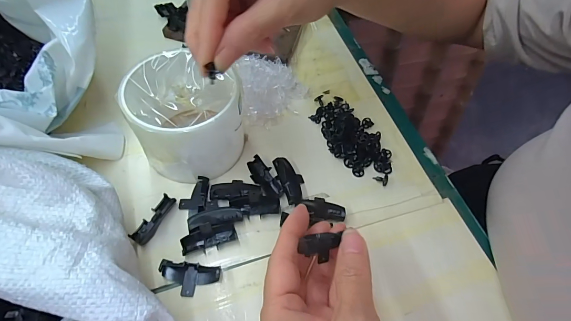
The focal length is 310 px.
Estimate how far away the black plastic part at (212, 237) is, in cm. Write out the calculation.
Edge pixels: (181, 245), (234, 226)
Actual span ≈ 4.3 cm
Span in pixels = √((234 - 181)² + (245 - 226)²) = 56 px
Distance from the camera = focal length × actual span / span in pixels = 310 × 4.3 / 56 = 23.8 cm
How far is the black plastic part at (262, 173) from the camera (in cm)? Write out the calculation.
Edge pixels: (248, 161), (280, 196)
Actual span ≈ 4.1 cm
Span in pixels = √((280 - 248)² + (196 - 161)²) = 47 px
Distance from the camera = focal length × actual span / span in pixels = 310 × 4.1 / 47 = 27.0 cm
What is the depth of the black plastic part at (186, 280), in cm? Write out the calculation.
Edge pixels: (158, 269), (220, 278)
Actual span ≈ 4.4 cm
Span in pixels = √((220 - 158)² + (278 - 269)²) = 63 px
Distance from the camera = focal length × actual span / span in pixels = 310 × 4.4 / 63 = 21.7 cm
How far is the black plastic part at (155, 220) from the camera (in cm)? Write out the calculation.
Edge pixels: (173, 197), (135, 242)
Actual span ≈ 4.6 cm
Span in pixels = √((173 - 135)² + (242 - 197)²) = 59 px
Distance from the camera = focal length × actual span / span in pixels = 310 × 4.6 / 59 = 24.2 cm
